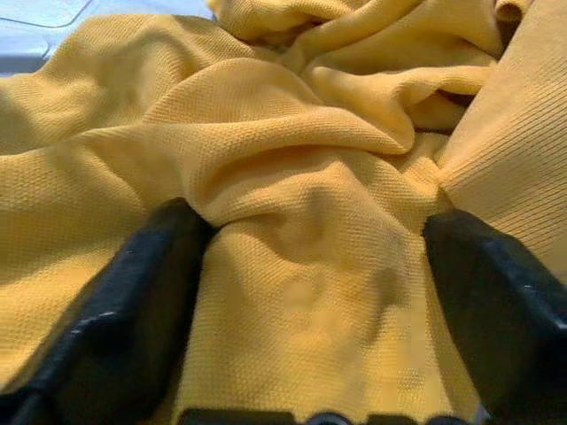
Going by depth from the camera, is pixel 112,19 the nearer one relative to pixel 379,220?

No

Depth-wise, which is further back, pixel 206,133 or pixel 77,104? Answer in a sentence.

That would be pixel 77,104.

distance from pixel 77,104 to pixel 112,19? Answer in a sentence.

That's roughly 30 mm.

